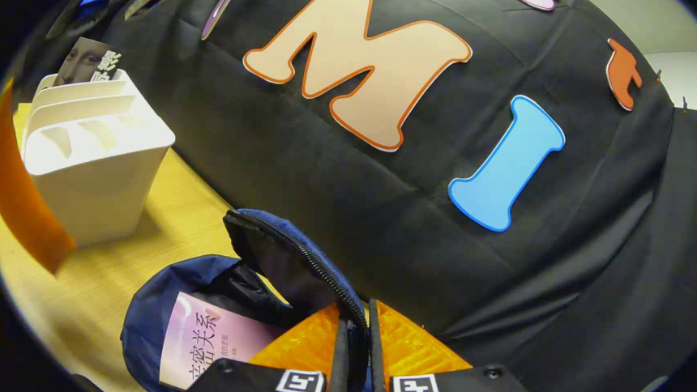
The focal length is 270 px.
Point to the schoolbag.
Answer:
(150, 311)

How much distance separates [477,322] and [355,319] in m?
0.559

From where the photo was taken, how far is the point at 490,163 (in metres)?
0.421

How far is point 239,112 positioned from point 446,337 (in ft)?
2.511

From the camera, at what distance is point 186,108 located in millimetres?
556

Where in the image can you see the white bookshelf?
(89, 161)

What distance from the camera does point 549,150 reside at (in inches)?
15.72

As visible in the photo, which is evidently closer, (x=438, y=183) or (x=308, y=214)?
(x=438, y=183)

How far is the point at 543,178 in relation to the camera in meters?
0.413

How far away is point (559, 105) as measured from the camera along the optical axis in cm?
37.6

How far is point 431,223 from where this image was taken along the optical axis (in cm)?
46.6

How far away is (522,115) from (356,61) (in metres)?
0.337

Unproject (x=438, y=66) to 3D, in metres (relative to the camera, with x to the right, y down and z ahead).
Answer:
(0.155, -0.265, 0.389)

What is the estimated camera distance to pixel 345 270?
0.537 m

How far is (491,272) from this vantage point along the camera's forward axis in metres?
0.463

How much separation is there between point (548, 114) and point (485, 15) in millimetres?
266

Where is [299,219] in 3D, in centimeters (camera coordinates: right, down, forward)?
(-10.3, 5.5, 53.2)

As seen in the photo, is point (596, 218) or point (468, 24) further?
point (596, 218)

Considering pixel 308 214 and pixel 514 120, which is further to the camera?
pixel 308 214
